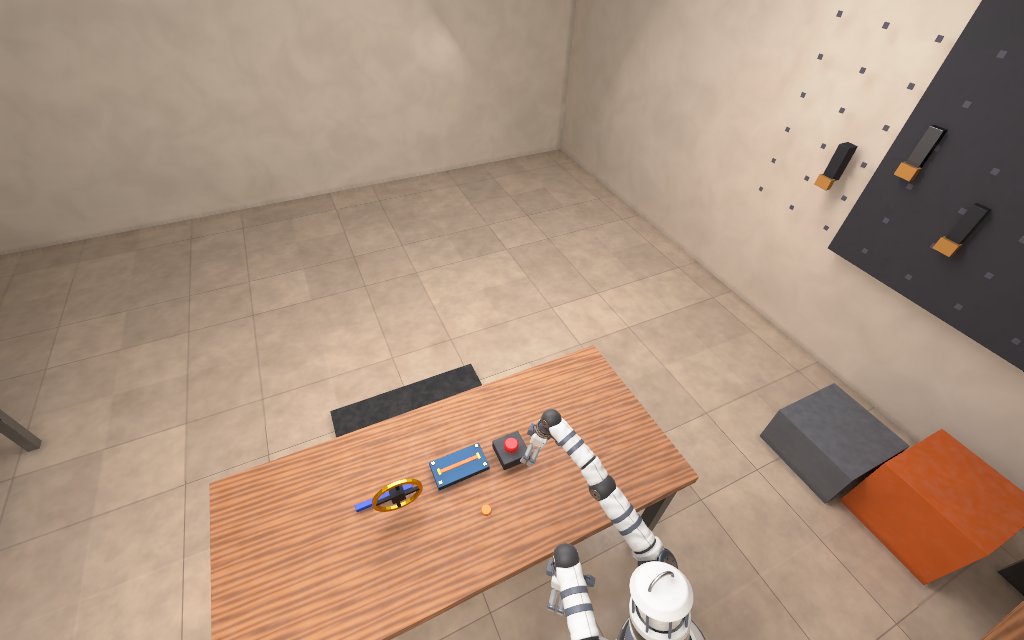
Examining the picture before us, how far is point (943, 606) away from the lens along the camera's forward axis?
2330mm

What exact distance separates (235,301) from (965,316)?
4927 millimetres

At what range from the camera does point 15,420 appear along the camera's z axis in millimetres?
2941

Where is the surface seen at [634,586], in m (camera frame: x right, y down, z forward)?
(0.297, 0.646, 1.111)

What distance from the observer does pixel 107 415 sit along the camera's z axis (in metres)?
2.99

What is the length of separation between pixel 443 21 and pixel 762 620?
17.238 feet

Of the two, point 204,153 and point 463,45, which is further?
point 463,45

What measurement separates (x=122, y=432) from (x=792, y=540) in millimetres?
4072

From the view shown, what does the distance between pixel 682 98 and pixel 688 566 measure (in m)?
3.59

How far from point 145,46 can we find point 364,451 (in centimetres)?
396.3

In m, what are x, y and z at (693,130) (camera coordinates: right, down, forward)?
(1.558, -1.627, 3.932)

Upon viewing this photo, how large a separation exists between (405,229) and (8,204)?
10.851ft

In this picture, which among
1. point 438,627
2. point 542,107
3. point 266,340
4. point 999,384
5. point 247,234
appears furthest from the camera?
point 542,107

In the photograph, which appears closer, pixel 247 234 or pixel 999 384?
pixel 999 384

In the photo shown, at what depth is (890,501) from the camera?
2429 millimetres

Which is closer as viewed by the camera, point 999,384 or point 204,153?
point 999,384

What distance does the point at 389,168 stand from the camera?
16.956 feet

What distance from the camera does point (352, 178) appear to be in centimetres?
505.9

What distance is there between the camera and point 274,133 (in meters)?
4.44

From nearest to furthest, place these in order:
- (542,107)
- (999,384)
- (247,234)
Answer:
1. (999,384)
2. (247,234)
3. (542,107)

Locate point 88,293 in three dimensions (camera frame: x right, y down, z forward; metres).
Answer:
(-3.515, -0.220, 3.802)

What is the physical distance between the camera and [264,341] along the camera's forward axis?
11.412 feet

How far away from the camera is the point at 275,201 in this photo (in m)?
4.86
